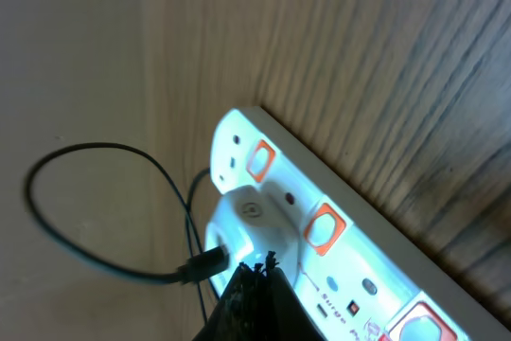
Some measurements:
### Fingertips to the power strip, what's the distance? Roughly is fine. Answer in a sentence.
The power strip is 6 cm away.

